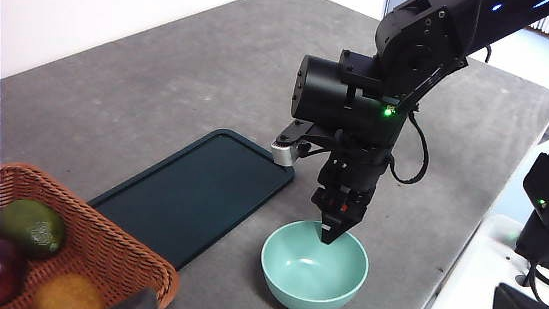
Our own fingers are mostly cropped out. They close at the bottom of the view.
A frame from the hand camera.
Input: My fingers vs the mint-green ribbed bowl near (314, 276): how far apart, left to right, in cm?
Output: 1.7 to the left
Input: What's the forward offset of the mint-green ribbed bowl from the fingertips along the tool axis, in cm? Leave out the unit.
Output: 37.0
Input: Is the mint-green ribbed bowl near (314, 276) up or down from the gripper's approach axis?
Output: down
